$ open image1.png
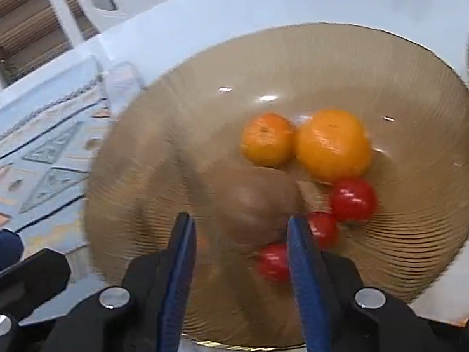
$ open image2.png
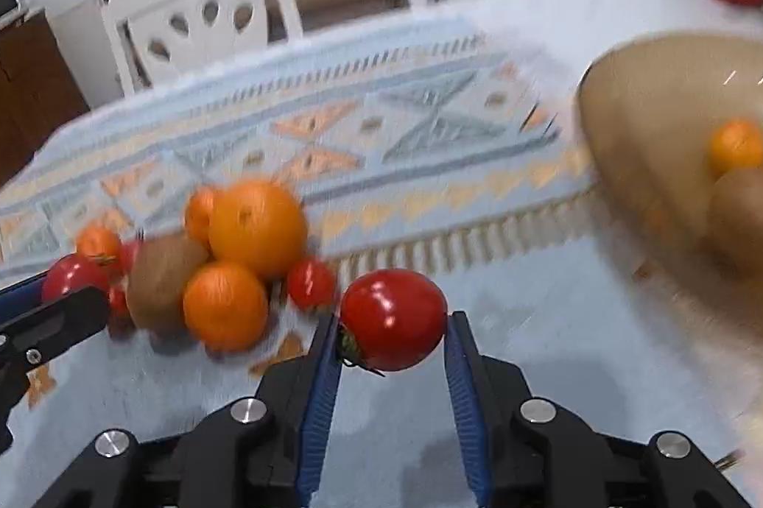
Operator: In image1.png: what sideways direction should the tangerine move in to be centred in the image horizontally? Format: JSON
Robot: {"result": "left"}
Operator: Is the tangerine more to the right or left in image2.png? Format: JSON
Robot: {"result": "left"}
